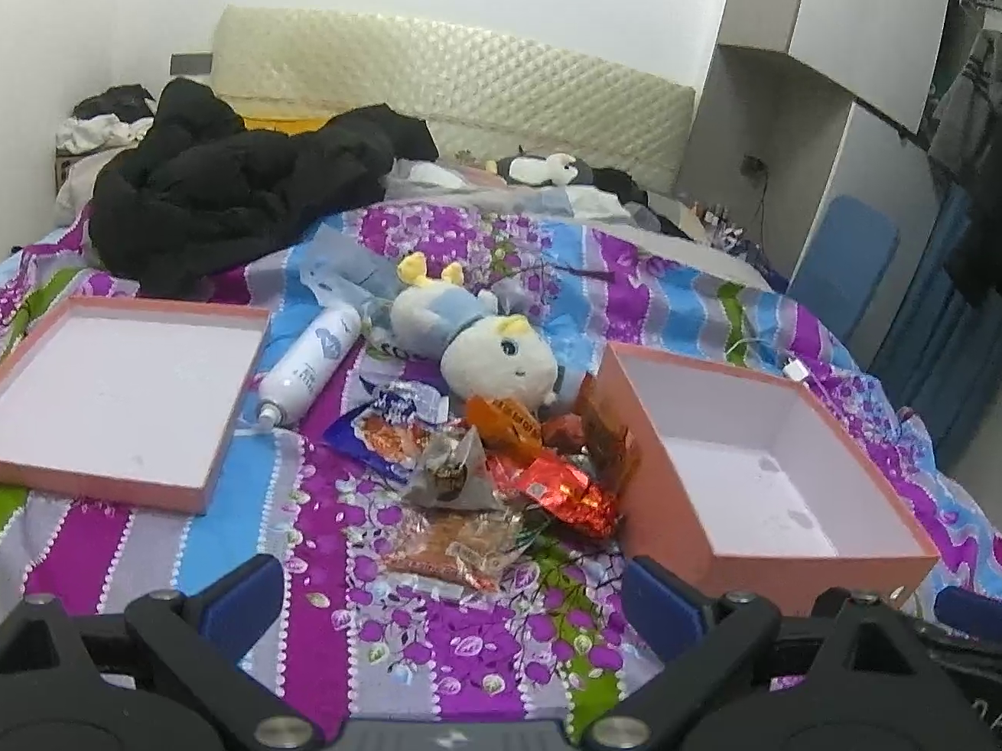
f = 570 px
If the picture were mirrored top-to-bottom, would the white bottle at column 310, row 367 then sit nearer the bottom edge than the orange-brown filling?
yes
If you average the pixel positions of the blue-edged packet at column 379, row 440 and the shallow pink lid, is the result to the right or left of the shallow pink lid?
right
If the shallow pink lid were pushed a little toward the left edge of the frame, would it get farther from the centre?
yes
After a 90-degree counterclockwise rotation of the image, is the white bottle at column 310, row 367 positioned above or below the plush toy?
below
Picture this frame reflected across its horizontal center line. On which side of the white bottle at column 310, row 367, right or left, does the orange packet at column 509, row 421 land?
right
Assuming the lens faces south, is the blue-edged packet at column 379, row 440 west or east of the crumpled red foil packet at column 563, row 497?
east
